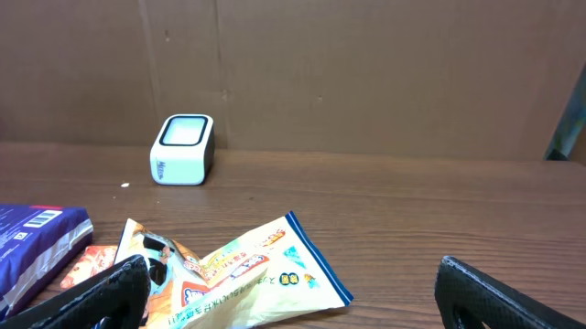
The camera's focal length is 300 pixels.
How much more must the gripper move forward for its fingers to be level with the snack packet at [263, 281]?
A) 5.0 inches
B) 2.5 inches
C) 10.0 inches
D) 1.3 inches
A) 5.0 inches

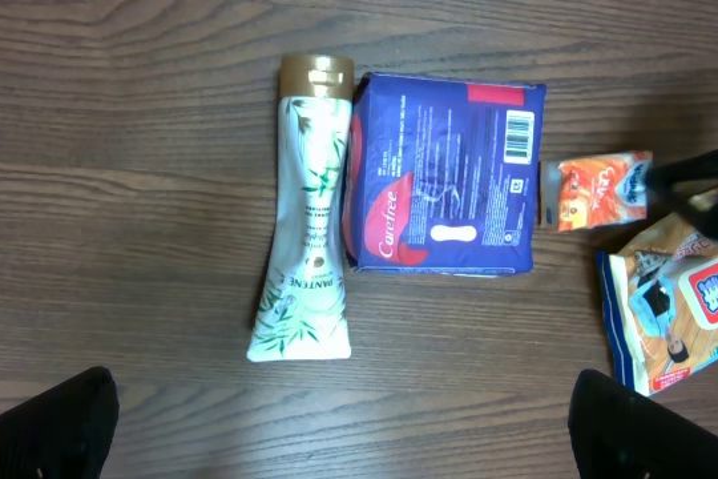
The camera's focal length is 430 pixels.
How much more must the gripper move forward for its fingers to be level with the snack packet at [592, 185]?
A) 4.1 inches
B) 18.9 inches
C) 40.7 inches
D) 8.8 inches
D) 8.8 inches

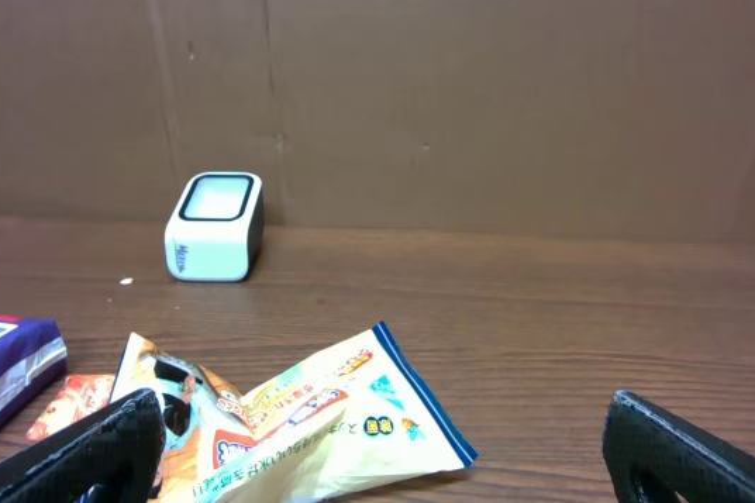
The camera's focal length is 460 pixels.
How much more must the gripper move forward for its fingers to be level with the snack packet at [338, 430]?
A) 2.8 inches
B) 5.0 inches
B) 5.0 inches

